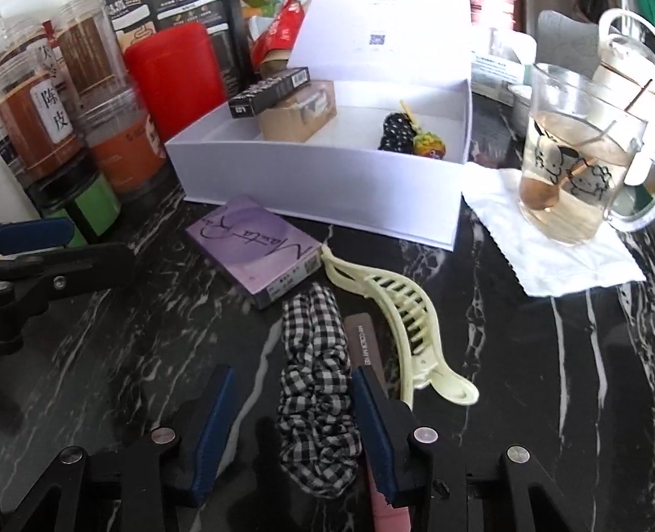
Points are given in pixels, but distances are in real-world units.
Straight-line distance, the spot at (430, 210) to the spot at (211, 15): 391 mm.
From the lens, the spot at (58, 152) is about 195 mm away.
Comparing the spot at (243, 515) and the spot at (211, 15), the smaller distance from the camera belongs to the spot at (243, 515).
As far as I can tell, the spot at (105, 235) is 250 mm from the camera.
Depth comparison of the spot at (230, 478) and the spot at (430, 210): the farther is the spot at (430, 210).
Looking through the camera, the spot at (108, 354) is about 161 mm away.
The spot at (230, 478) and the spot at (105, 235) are 249 mm apart.
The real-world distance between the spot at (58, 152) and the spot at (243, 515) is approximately 300 mm.
